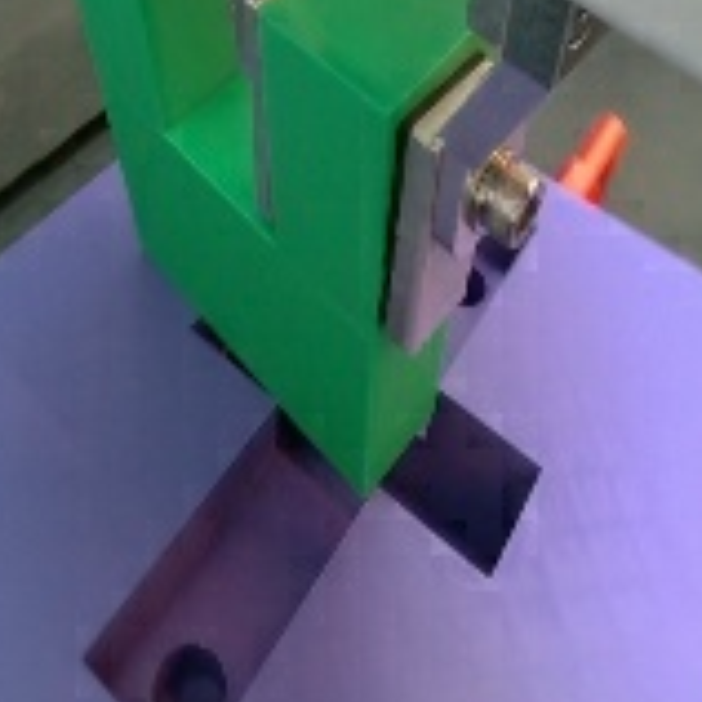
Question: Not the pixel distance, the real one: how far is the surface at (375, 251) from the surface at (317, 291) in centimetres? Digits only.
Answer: 2.4

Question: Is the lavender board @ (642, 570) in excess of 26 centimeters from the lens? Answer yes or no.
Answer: no

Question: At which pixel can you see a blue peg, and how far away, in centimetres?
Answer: blue peg not visible

